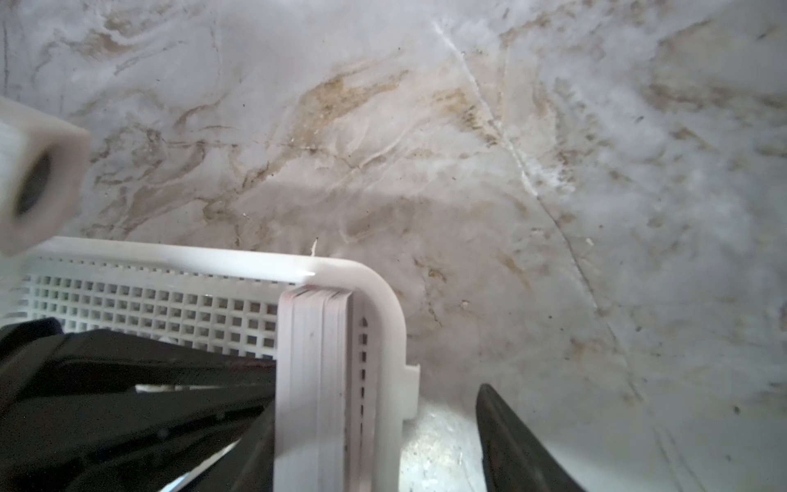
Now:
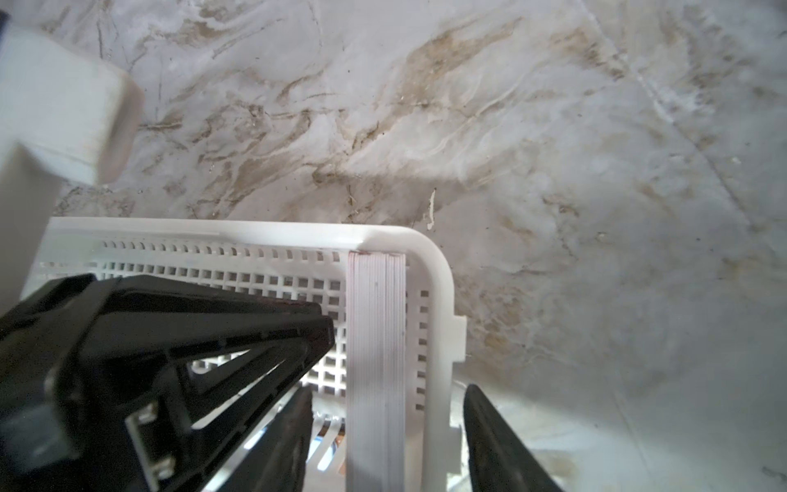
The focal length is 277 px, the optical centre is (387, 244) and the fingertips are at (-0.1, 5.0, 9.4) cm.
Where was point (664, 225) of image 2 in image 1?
[521, 299]
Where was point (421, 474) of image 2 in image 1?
out of view
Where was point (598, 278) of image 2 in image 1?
[459, 346]
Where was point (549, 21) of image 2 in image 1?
[433, 77]
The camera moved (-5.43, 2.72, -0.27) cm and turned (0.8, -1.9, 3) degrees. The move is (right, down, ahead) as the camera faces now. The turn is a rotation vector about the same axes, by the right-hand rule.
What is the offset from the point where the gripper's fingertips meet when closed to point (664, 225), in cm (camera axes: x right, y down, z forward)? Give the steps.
Same point in image 1: (521, 299)
Lens distortion: small
With the camera's turn undone = (521, 299) rotated by (-0.8, 1.9, -3) degrees = (536, 297)
Shift in x = 536 − 664 = -128 px
Pixels from centre = 536 − 387 = 149 px
Depth = (focal length × move right − pixels from centre × move ahead) ÷ shift = (277 × (-5.43) − 149 × (-0.27)) ÷ (-128) = (-1504.11 − (-40.23)) ÷ (-128) = -1463.88 ÷ (-128) = 11.4 cm
Right of the camera = (x − centre x) × depth ÷ focal length = (664 − 387) × 11.4 ÷ 277 = 11.4 cm
Down from the camera = (y − centre y) × depth ÷ focal length = (225 − 244) × 11.4 ÷ 277 = -0.8 cm
From the fingertips = (right, down, depth) − fingertips = (11.4, -0.8, 11.4) − (-0.1, 5.0, 9.4) = (11.5, -5.8, 2.0) cm
Between the fingers? no
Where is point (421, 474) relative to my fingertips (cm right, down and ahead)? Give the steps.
Same point in image 1: out of view, so can't triangulate
Estimated depth ≈ 9.2 cm
Right of the camera ≈ 1.1 cm
Down from the camera ≈ 7.2 cm
From the fingertips = (right, down, depth) − fingertips = (1.1, 7.2, 9.2) − (-0.1, 5.0, 9.4) = (1.2, 2.2, -0.2) cm
Between the fingers? no
